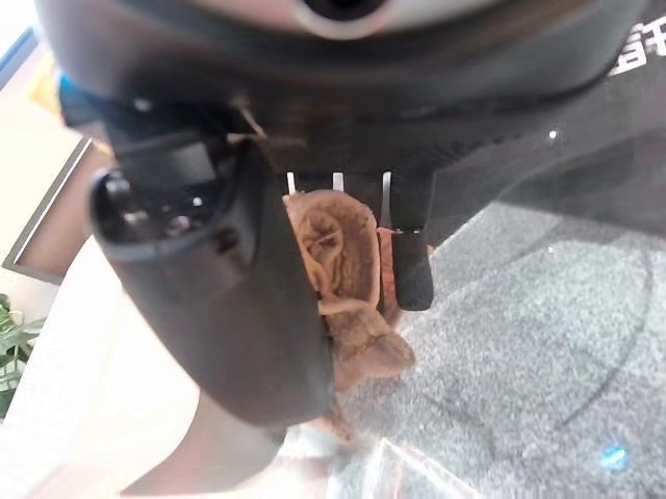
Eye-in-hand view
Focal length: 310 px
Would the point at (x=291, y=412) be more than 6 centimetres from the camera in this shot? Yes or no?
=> yes
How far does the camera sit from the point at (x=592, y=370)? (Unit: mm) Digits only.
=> 353
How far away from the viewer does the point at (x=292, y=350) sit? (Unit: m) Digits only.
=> 0.080
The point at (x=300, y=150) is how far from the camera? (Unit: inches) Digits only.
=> 2.6
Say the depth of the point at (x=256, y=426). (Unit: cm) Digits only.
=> 9.3
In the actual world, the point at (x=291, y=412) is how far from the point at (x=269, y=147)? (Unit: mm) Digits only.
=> 73
